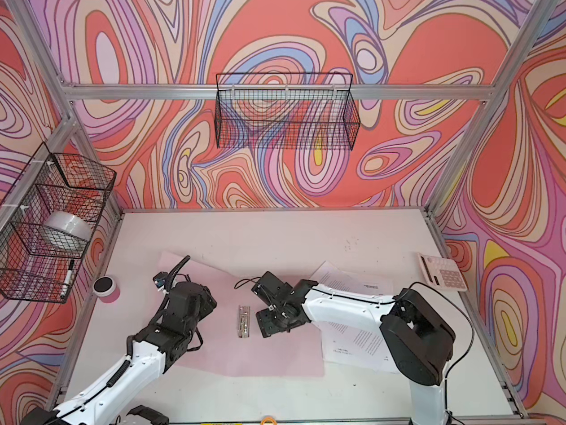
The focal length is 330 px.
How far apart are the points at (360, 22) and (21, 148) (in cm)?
88.4
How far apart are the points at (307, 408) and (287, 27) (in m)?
0.955
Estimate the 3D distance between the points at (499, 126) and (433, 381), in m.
0.817
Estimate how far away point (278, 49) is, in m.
0.875
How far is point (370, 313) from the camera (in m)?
0.540
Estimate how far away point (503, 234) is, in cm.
90.4
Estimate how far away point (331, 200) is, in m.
1.259
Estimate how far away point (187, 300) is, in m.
0.643
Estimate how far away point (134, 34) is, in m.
0.834
